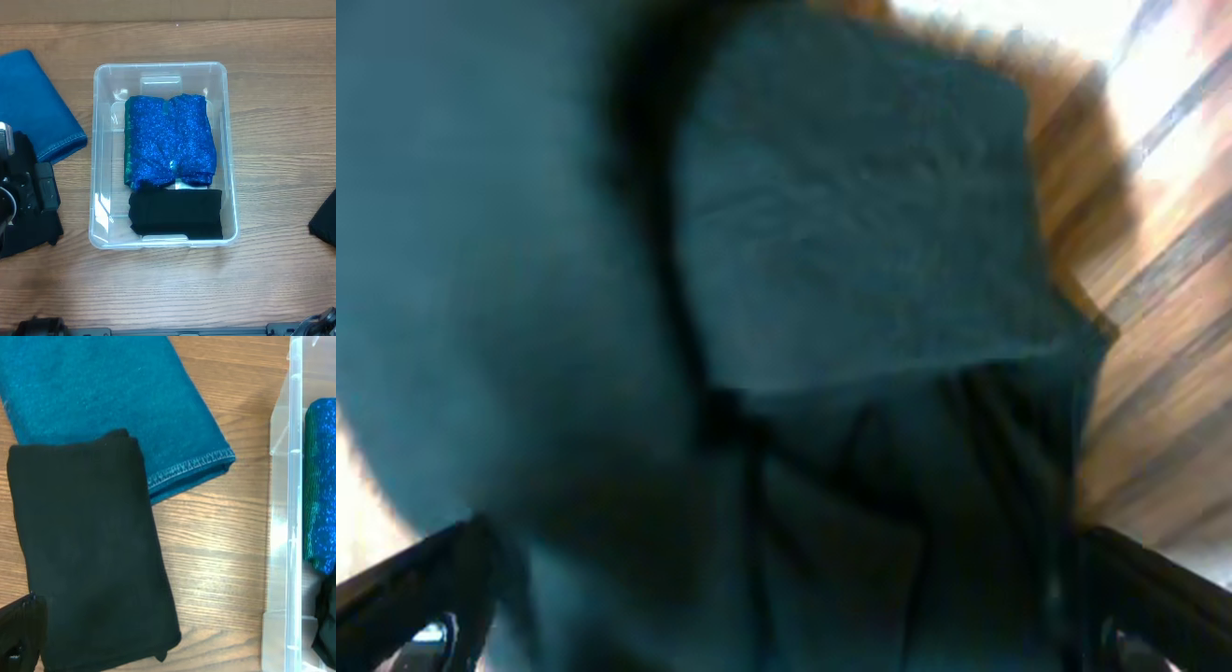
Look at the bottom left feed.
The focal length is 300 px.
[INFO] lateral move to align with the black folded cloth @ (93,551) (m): 0.098 left
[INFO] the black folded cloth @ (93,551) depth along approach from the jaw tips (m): 0.180
